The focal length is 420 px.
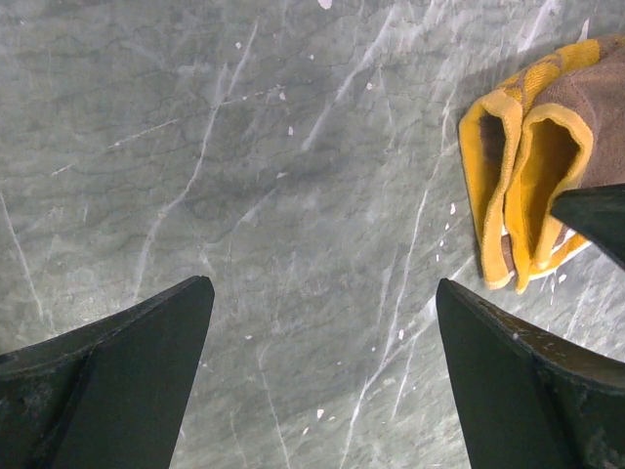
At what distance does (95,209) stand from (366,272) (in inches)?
5.34

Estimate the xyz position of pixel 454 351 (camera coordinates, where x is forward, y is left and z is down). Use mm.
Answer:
(124, -43, 35)

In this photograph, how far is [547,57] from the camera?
0.233 m

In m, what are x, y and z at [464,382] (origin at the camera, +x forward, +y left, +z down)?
(0.114, -0.042, 0.041)

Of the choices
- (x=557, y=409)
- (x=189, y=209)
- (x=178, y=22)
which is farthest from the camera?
(x=189, y=209)

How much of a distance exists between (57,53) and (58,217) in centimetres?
6.1

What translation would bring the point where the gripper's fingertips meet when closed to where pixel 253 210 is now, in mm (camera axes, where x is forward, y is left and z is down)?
(52, 31, -30)

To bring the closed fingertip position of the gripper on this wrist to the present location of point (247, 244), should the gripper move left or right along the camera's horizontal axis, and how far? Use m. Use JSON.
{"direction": "left", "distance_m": 0.034}

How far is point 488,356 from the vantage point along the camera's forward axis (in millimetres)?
96

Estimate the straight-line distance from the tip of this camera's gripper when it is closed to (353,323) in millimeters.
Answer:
99

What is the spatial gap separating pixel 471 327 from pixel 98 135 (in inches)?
6.05

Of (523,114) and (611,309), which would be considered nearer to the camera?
(523,114)

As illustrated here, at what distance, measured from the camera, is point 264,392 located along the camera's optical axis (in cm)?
23.0

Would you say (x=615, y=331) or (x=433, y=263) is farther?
(x=615, y=331)

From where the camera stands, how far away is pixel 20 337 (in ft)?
0.585

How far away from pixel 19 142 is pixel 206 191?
70mm

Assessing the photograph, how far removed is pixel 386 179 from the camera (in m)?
0.224

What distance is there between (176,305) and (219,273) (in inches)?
3.22

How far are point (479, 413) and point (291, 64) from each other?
158 millimetres

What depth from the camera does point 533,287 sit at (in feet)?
0.965

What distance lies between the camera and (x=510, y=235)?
0.834ft

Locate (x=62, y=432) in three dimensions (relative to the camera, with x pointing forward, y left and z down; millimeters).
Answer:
(73, 42, 33)

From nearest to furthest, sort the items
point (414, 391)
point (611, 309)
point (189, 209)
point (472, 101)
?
point (189, 209), point (472, 101), point (414, 391), point (611, 309)

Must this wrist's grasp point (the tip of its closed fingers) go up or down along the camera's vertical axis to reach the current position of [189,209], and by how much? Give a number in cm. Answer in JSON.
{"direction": "up", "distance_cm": 2.9}

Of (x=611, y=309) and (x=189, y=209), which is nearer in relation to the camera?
(x=189, y=209)

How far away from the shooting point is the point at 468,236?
25.7 cm

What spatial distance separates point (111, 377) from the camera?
0.088 metres
